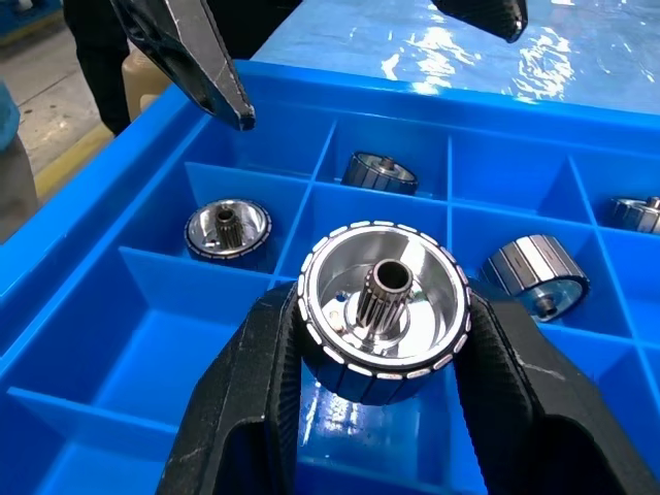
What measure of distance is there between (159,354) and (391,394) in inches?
3.78

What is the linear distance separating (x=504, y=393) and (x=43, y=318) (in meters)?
0.117

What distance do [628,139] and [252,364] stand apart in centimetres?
19.1

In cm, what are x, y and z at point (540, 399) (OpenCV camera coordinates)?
(3.1, 2.2, 5.9)

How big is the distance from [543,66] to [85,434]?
0.411 metres

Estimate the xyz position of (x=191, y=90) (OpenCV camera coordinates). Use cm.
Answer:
(-3.4, -4.0, 10.1)

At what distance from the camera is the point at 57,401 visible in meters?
0.099

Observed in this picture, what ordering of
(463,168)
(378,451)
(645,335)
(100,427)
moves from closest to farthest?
1. (100,427)
2. (378,451)
3. (645,335)
4. (463,168)

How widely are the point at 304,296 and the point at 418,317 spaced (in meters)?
0.023

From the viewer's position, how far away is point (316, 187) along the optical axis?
162mm

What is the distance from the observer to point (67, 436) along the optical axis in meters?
0.116

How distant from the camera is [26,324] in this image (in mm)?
109

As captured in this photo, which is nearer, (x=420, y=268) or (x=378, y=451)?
(x=420, y=268)

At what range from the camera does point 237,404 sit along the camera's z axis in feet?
0.196

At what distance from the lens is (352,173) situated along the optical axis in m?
0.189

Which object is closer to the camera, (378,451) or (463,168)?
(378,451)

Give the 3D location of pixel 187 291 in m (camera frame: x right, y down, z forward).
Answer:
(-0.049, 0.015, 0.142)

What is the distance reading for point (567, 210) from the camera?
6.82 inches

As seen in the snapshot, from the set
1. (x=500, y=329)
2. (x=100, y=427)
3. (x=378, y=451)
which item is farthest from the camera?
(x=378, y=451)

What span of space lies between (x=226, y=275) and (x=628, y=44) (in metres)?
0.474

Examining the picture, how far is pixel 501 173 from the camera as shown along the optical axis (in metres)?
0.194

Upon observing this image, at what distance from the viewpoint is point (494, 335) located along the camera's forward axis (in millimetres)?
71

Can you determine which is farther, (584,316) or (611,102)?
(611,102)
